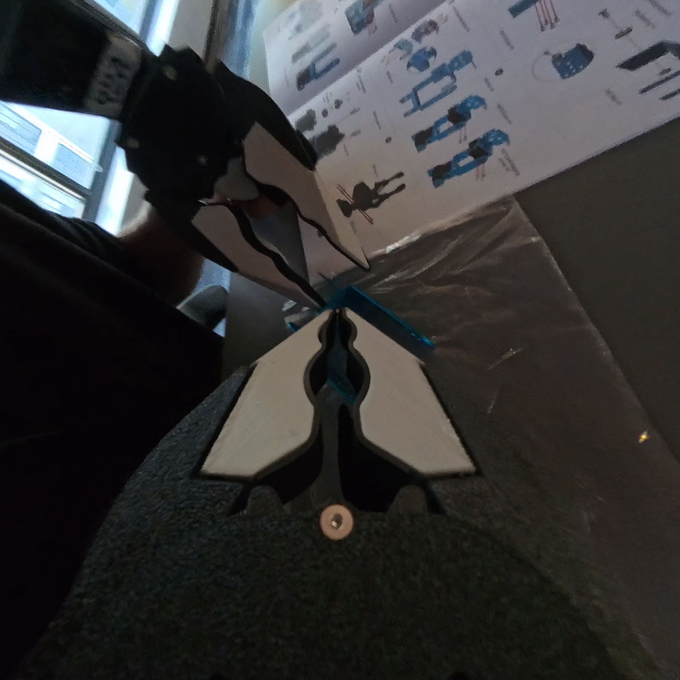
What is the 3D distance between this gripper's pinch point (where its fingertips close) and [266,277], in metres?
0.06

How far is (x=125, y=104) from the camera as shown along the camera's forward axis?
15.8 centimetres

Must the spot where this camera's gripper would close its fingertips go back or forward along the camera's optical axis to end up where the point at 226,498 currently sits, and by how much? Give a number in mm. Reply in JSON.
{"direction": "back", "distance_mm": 93}

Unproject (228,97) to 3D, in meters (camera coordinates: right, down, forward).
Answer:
(-0.061, -0.133, 0.156)

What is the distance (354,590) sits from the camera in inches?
1.71

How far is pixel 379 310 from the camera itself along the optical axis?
0.620 feet

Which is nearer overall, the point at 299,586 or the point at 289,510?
the point at 299,586

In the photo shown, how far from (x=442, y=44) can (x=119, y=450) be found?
398mm

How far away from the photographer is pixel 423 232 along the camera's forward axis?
0.20m

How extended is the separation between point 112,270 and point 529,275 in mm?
304

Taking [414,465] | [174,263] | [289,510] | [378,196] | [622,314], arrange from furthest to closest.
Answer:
[174,263] > [378,196] > [289,510] > [622,314] > [414,465]

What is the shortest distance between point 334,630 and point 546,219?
0.681 ft

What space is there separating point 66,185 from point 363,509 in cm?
214.5

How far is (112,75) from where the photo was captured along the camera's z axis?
0.14m

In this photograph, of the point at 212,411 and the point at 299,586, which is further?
the point at 212,411

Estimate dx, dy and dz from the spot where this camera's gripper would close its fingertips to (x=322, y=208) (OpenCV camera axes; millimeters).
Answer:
(-10, -62, 16)

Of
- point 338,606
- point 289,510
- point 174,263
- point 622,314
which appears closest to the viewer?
point 338,606

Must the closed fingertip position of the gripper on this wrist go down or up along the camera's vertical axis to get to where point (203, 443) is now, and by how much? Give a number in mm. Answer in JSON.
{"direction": "down", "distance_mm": 41}

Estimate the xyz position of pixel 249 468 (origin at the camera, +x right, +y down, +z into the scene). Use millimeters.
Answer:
(-20, 29, 64)

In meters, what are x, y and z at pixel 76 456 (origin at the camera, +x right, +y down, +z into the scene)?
(-0.167, 0.074, 0.181)

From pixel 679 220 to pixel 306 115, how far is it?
30.1cm

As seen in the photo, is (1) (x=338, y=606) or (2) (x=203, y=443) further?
(2) (x=203, y=443)

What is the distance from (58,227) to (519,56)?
37.8 cm

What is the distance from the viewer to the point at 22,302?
7.09 inches

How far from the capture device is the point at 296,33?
0.34 meters

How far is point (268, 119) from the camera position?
0.16m

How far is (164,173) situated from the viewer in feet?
0.55
